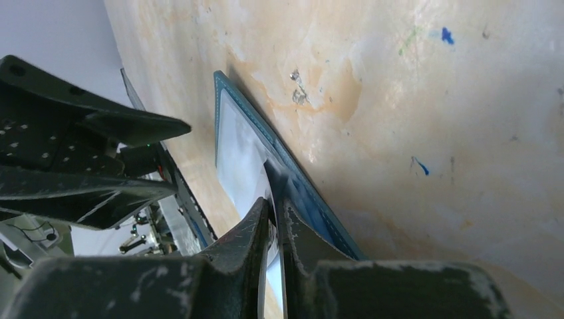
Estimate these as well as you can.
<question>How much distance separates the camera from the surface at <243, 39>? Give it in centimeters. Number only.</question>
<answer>14.3</answer>
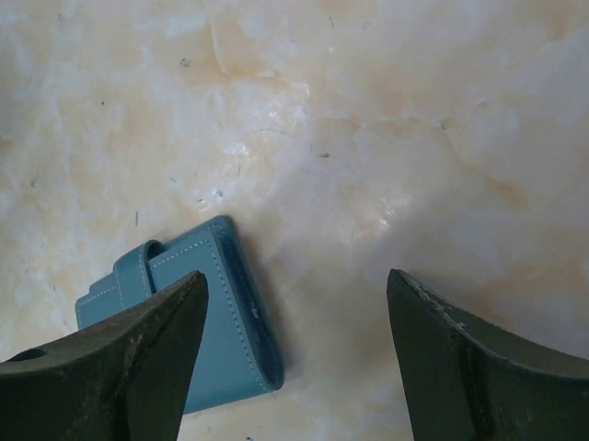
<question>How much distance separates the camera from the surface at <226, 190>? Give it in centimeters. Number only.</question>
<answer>18.4</answer>
